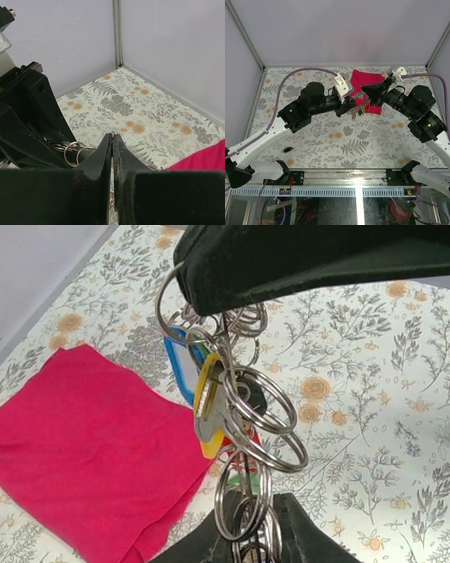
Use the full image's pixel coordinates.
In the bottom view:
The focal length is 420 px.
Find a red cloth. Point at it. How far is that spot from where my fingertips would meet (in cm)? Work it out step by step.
Where the fingertips would meet: pixel (254, 501), depth ≈ 14.9 cm
Red cloth: pixel (80, 438), depth ≈ 53.8 cm
Ahead = object depth - fingertip depth = 53.8 - 14.9 = 38.9 cm
Right of the fingertips ≈ -23.5 cm
Down from the fingertips ≈ -3.2 cm
Total distance = √(ahead² + right² + down²) = √(38.9² + (-23.5)² + (-3.2)²) = 45.6 cm
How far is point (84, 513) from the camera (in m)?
0.490
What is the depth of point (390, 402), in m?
0.550
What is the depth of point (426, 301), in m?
0.626
